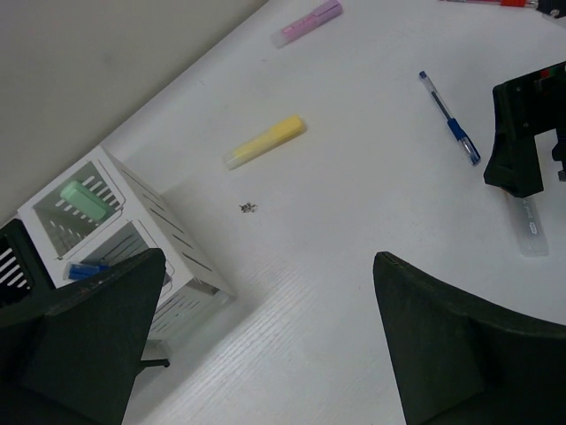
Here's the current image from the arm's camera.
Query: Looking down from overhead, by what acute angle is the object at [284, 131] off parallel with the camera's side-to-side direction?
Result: 25°
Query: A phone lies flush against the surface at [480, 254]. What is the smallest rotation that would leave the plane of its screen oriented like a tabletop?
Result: 0°
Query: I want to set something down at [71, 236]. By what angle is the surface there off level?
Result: 84°
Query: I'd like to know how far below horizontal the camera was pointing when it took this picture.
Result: 66°
